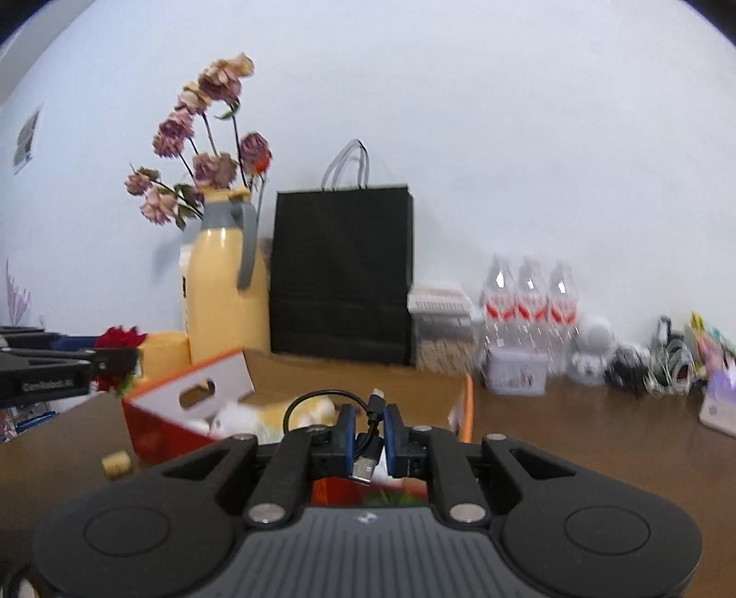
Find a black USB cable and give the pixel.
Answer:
[368,444]

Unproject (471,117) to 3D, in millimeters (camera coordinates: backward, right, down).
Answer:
(-564, 205, -427)

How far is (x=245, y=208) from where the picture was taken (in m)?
0.436

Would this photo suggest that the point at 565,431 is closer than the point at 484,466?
No

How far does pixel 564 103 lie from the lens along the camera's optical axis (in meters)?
0.506

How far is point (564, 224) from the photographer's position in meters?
0.571

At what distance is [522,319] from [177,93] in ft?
3.479

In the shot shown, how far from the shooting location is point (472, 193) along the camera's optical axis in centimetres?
60.1

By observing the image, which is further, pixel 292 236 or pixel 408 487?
pixel 292 236

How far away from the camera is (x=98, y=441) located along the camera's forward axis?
1.010 feet

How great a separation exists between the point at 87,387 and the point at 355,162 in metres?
0.637

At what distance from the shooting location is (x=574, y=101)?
1.634ft

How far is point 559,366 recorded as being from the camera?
595 mm

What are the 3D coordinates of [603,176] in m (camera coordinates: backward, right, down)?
(-0.525, 0.478, -0.316)

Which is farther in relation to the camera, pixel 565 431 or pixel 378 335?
pixel 378 335

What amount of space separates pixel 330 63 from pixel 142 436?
78.9 centimetres

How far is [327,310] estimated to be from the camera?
0.596 m

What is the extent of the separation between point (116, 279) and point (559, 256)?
119.2cm
